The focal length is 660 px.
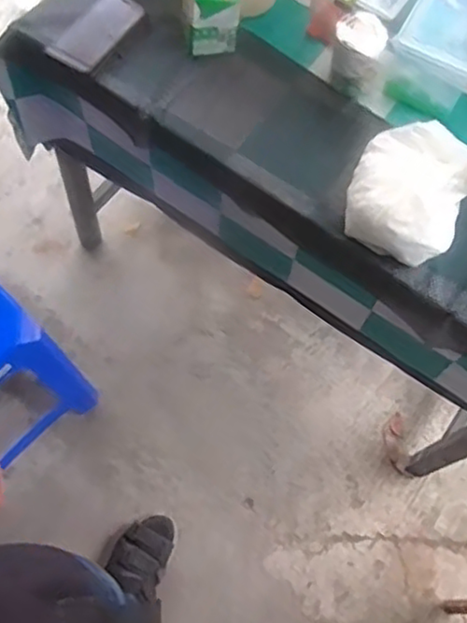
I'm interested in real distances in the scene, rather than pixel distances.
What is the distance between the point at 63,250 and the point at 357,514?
89.3 cm

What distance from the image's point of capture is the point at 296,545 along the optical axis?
138.3 cm

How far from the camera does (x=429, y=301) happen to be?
34.68 inches

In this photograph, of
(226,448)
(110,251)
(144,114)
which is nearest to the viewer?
(144,114)

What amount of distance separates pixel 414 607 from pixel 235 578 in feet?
1.193

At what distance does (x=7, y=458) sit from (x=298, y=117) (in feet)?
2.848

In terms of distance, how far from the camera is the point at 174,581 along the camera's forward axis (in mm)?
1352

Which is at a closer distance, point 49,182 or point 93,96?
point 93,96

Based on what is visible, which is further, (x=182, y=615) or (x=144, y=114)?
(x=182, y=615)

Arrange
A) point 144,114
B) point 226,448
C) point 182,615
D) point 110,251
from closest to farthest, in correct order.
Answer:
point 144,114 → point 182,615 → point 226,448 → point 110,251

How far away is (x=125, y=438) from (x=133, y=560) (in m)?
0.252

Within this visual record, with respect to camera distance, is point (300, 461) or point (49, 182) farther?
point (49, 182)

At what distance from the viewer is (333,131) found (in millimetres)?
967

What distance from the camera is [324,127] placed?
97.0 centimetres

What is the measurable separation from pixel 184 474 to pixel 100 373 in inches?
11.46

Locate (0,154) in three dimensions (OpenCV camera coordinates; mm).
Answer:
(-577, -389, 1642)

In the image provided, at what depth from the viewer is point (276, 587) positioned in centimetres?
135.0

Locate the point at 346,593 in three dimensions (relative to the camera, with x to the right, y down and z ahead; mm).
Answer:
(232, 577, 1362)

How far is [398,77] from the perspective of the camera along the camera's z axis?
997 millimetres

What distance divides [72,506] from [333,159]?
2.939 feet

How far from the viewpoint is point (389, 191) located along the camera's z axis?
0.860 m

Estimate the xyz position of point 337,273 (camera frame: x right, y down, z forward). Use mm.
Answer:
(153, -56, 972)

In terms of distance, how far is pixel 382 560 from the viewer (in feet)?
4.518
